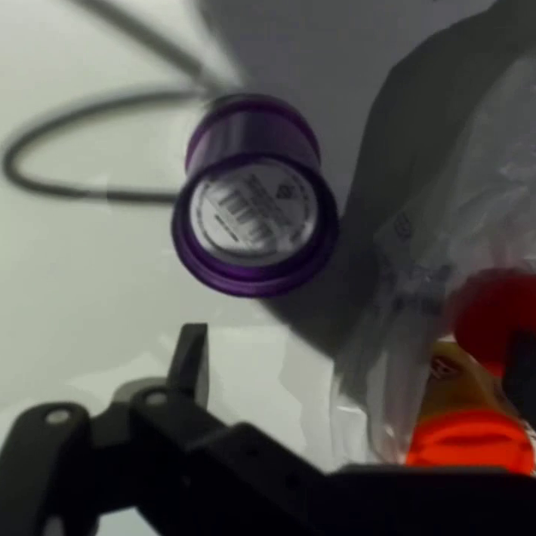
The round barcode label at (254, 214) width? I'd say 3.5 centimeters.
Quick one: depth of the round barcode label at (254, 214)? About 15.3 centimeters from the camera.
